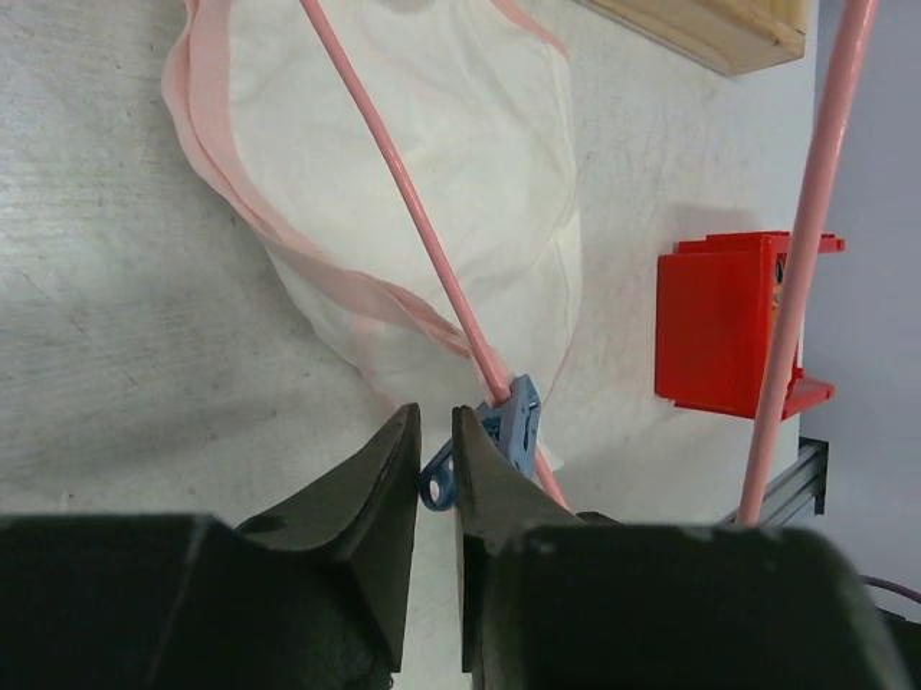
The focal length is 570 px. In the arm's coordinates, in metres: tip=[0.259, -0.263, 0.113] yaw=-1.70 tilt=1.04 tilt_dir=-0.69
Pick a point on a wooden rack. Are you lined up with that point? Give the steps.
Wooden rack: pixel (720, 29)
Spot straight below the gripper: (281, 380)
Offset right in the image ~ 0.267 m
Offset up in the image ~ 0.206 m
Image right, in the arm's axes = (cos(yaw), sin(yaw)) = (cos(-1.70), sin(-1.70)) = (-0.129, -0.992)
Image up, in the arm's axes = (-sin(yaw), cos(yaw)) = (0.992, -0.129)
Move = offset right * image right + offset up * image up = 0.267 * (-0.129, -0.992) + 0.206 * (0.992, -0.129) = (0.170, -0.291) m
Goal = tip + move = (0.259, -0.263) + (0.170, -0.291) = (0.429, -0.554) m
Distance to move = sqrt(0.170**2 + (-0.291)**2) = 0.337 m
Lined up (within 0.02 m)? 0.337 >= 0.02, so no
